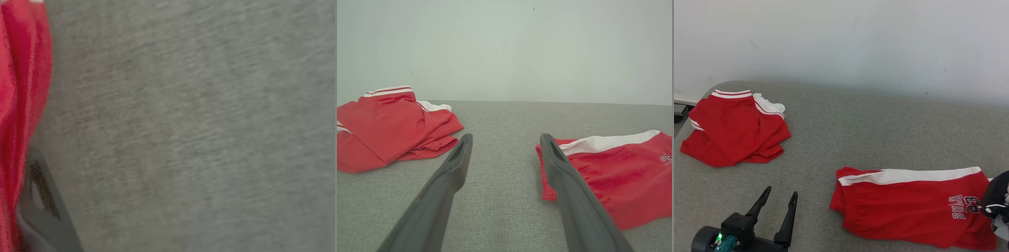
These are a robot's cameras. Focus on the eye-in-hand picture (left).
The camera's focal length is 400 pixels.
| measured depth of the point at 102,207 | 104 mm. |
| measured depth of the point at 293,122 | 109 mm. |
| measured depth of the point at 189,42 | 105 mm. |
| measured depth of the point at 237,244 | 110 mm. |
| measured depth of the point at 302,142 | 110 mm. |
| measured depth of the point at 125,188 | 104 mm. |
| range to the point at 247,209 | 109 mm. |
